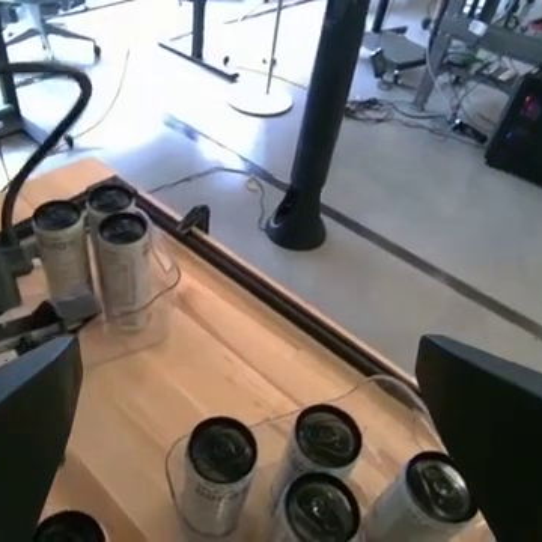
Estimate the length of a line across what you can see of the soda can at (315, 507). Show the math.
Real size ≈ 5.7 cm
Endpoints: (277, 507), (357, 507)
Apparent size = 357 − 277 = 80 px
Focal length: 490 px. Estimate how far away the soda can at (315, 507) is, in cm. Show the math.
Distance from the camera = focal length × real size / apparent size = 490 × 5.7 / 80 = 34.9 cm
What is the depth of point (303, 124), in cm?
176.9
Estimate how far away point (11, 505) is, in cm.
7.7
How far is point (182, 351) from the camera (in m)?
0.626
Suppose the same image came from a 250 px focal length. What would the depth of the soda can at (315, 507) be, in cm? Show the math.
Distance from the camera = focal length × real size / apparent size = 250 × 5.7 / 80 = 17.8 cm
